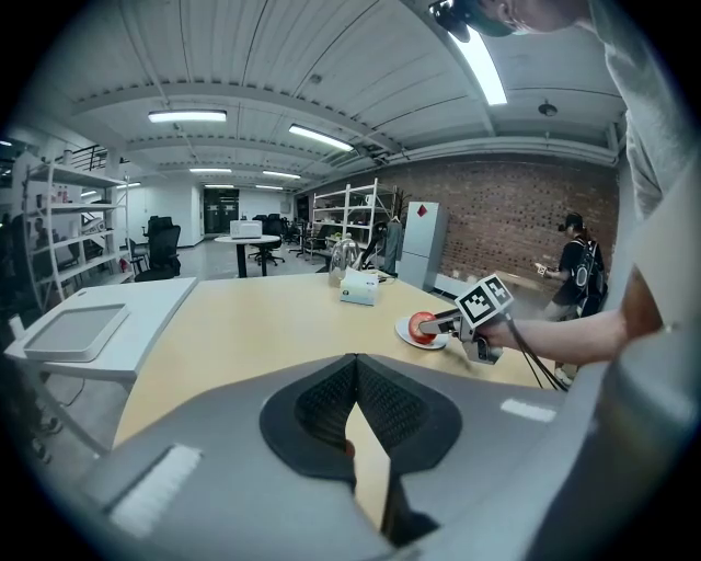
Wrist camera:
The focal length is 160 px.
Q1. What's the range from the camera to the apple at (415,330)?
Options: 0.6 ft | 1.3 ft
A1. 1.3 ft

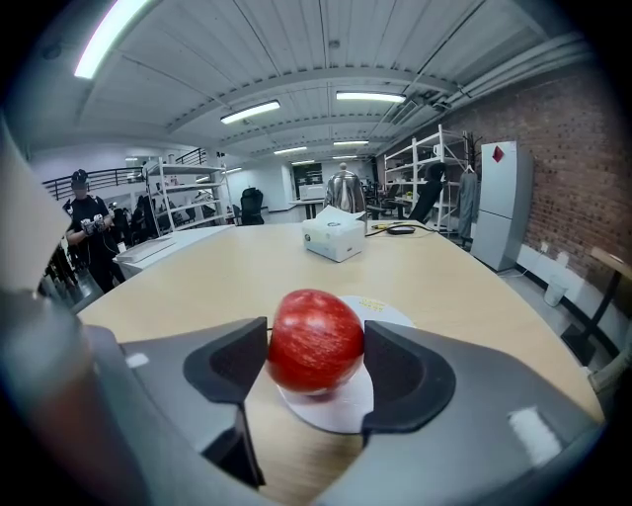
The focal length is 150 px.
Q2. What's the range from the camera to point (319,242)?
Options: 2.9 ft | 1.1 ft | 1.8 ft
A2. 1.1 ft

